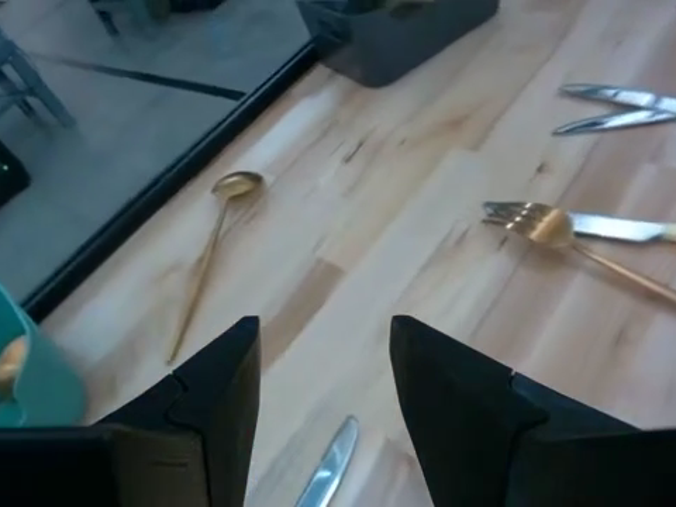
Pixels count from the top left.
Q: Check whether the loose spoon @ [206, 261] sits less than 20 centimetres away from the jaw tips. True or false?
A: false
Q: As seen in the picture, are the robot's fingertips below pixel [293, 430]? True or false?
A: false
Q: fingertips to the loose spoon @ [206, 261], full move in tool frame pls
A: left by 8.0 centimetres, down by 8.5 centimetres and forward by 28.1 centimetres
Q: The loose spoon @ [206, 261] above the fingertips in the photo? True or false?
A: true
